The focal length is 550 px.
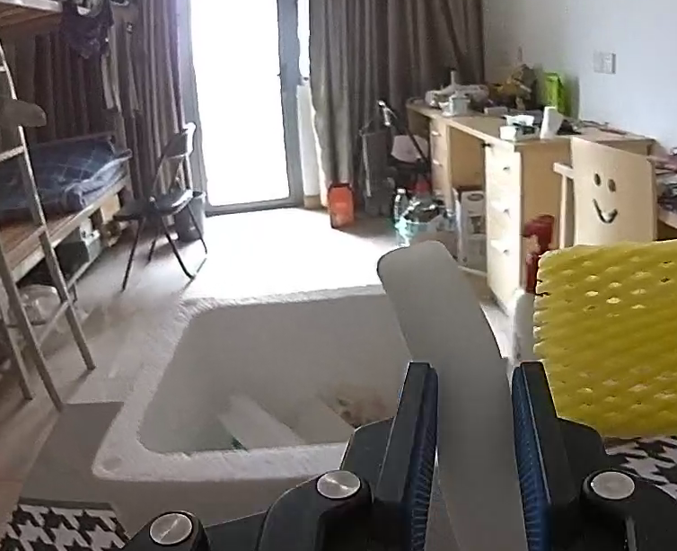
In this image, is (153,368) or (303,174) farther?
(303,174)

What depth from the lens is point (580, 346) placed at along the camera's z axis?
0.176m

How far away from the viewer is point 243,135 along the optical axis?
383.1cm

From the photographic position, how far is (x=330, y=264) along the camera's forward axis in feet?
9.592

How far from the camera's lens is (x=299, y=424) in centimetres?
37.0

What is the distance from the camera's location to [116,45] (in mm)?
3123

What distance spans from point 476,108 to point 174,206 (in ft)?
5.580

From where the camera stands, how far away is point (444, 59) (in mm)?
3573

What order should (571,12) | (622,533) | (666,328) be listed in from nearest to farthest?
(622,533)
(666,328)
(571,12)

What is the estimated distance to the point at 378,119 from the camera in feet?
10.947

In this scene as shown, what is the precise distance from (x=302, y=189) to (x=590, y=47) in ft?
7.610

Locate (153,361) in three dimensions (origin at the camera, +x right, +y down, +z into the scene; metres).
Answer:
(-0.106, 0.049, 0.300)

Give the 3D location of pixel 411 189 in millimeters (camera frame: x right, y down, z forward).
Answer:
(421, -500, 3174)

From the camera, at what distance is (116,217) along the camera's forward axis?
10.048 feet

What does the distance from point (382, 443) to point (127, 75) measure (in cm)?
372.3

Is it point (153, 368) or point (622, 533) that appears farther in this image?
point (153, 368)

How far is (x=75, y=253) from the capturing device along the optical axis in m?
2.912

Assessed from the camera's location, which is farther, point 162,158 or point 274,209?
point 274,209

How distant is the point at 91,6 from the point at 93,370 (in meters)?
1.836

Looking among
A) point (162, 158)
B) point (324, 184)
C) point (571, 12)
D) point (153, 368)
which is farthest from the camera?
point (324, 184)

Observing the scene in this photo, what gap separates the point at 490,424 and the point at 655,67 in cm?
208.2

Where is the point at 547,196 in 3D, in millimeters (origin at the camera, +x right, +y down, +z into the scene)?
(719, -273, 1807)

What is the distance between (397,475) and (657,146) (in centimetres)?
209.6
